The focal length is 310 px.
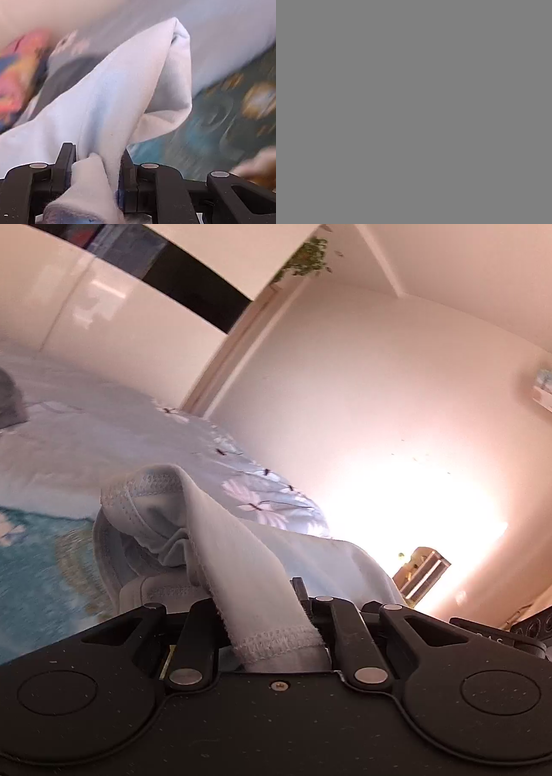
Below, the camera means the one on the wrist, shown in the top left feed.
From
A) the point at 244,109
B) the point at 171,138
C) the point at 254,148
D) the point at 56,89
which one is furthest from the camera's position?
the point at 56,89

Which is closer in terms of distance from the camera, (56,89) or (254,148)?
(254,148)

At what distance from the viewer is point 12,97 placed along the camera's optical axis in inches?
51.13

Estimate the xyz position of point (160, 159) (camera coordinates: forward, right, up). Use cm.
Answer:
(57.5, 4.1, -8.5)

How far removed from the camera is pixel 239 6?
0.685 meters

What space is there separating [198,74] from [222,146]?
0.187 m

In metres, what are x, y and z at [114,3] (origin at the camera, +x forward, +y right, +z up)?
(1.895, -0.134, 0.669)

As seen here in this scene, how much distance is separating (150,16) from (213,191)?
3.393 ft

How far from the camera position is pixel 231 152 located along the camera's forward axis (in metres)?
0.473

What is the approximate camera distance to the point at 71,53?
138.8 centimetres

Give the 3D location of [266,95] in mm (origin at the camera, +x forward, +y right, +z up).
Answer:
(510, 217, 23)

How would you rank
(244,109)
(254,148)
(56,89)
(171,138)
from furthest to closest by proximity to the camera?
(56,89), (171,138), (244,109), (254,148)

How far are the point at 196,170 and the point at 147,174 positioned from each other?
1.343 ft

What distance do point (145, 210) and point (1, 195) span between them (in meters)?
0.044

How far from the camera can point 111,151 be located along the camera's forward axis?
0.124m

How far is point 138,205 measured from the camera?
0.098m

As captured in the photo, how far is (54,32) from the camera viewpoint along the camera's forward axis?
1955 millimetres

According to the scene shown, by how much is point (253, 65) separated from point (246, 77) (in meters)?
0.035

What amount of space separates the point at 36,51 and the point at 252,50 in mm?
1222

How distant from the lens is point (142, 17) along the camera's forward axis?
1.128 m

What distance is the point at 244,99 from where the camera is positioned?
1.783 feet

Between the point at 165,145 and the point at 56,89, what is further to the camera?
the point at 56,89
